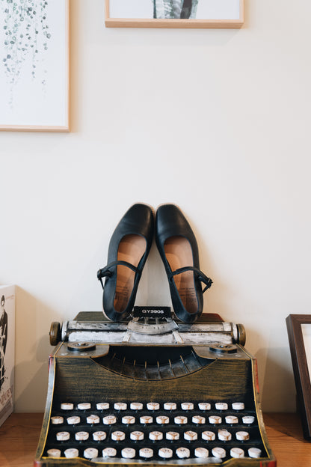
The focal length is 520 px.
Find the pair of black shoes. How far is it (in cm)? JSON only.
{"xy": [136, 257], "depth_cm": 105.9}
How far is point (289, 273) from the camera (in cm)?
108.3
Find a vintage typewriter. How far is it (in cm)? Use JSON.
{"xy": [152, 394], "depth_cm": 84.0}
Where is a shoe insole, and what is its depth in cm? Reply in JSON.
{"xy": [125, 272], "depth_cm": 105.6}
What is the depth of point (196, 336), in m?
0.930
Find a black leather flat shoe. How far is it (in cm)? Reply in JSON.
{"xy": [181, 261], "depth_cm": 105.7}
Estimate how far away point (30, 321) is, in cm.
106.8
